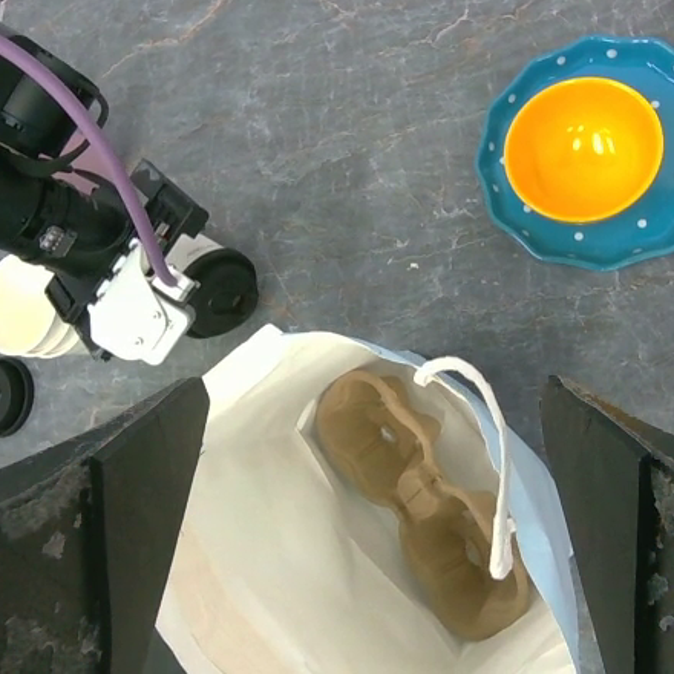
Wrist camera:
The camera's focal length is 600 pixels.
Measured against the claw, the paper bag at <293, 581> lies left.
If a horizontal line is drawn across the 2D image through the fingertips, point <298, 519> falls below it.
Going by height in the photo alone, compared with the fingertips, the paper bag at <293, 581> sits lower.
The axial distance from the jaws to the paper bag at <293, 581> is 3.2 cm.
